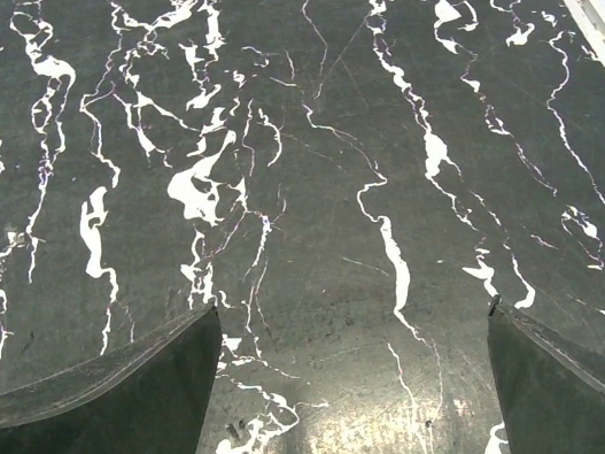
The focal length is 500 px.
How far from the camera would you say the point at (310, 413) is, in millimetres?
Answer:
201mm, roughly.
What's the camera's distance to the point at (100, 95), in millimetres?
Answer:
Roughly 310mm from the viewpoint.
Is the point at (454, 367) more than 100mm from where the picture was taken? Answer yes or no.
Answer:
Yes.
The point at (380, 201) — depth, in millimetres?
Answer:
Maybe 246mm.
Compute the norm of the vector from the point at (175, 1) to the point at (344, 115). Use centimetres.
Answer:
Around 15.4cm, point to point.
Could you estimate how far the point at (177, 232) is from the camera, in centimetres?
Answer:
Roughly 25.4cm.
